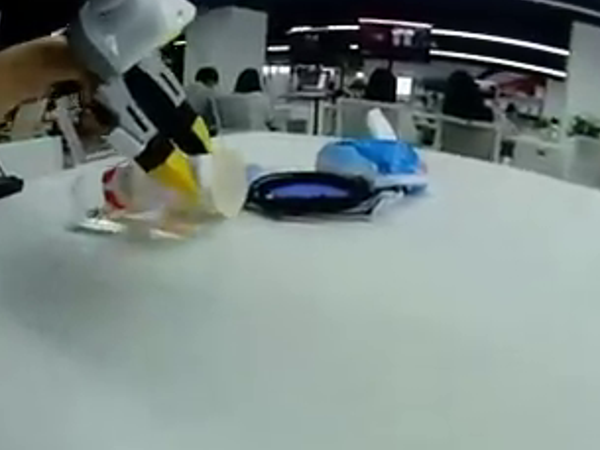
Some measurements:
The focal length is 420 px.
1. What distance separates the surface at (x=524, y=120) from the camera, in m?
4.747 m.
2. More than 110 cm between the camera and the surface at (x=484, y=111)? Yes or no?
Yes.
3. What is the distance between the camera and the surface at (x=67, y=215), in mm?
473 mm.
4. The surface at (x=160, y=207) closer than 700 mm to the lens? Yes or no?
Yes.
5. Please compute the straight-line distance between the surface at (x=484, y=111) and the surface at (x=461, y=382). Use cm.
289.4 cm.
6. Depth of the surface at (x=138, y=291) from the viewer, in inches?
10.9 in.
